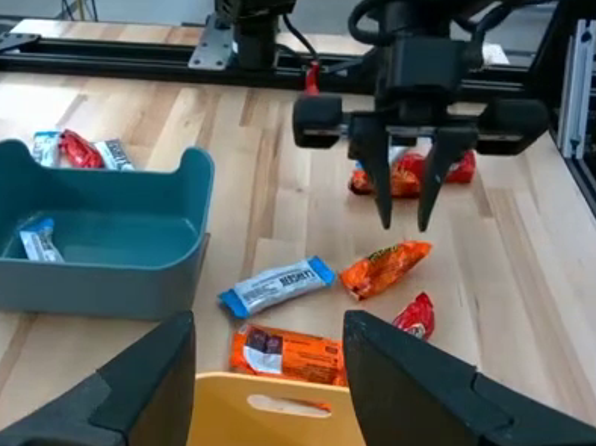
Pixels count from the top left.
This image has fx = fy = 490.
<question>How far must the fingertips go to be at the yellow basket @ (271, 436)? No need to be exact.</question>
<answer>20 cm</answer>
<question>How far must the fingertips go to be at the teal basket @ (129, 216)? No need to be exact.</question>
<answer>37 cm</answer>
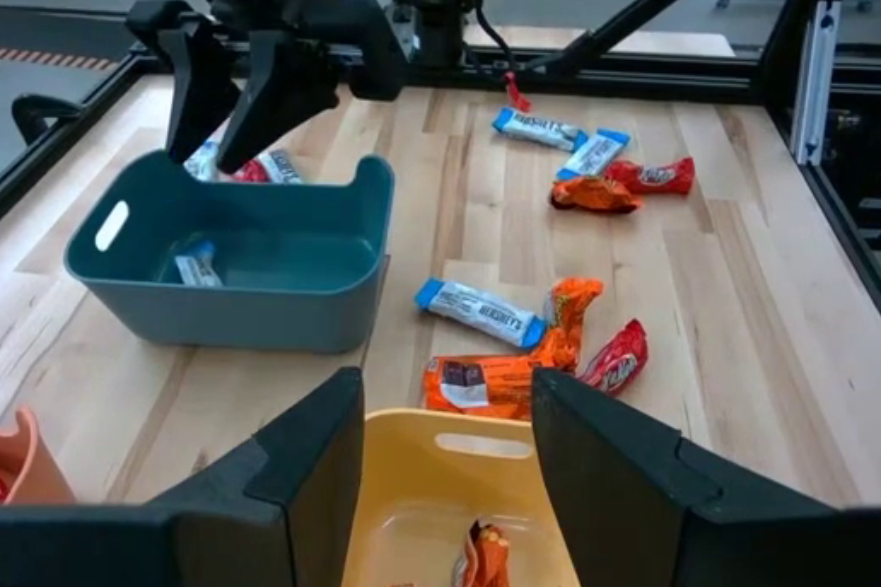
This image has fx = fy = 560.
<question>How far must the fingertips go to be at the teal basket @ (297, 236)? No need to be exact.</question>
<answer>36 cm</answer>
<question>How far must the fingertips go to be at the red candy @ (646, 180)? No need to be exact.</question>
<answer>45 cm</answer>
